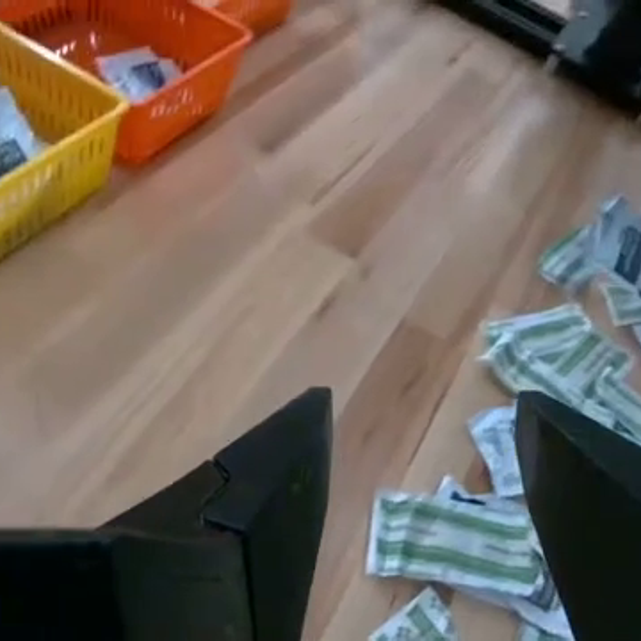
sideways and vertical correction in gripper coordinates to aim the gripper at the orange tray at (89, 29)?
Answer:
left: 8.5 inches / up: 4.5 inches
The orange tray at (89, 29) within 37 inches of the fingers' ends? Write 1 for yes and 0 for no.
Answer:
1
